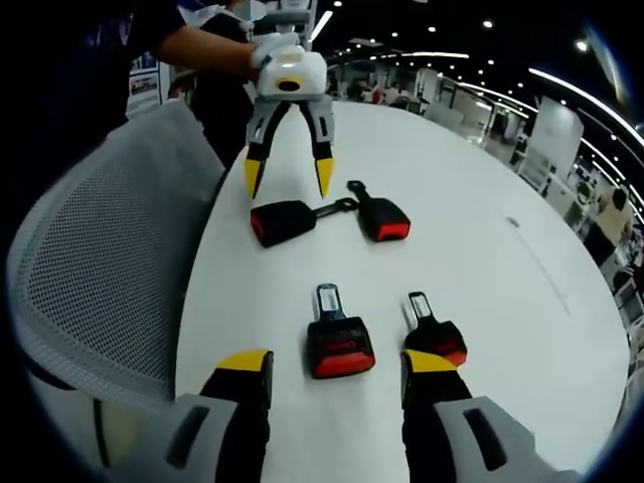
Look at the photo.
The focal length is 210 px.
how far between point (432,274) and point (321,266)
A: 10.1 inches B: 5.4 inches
B
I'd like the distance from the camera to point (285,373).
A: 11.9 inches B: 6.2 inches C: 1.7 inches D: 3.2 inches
B
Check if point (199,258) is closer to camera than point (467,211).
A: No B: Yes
B
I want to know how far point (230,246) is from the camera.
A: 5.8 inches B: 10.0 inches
B
